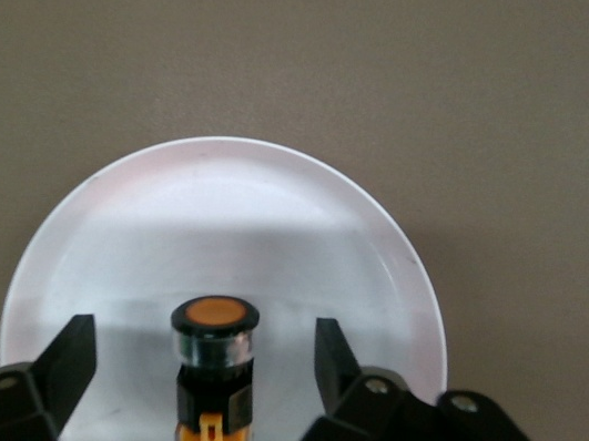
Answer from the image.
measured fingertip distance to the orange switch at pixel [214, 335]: 0.6cm
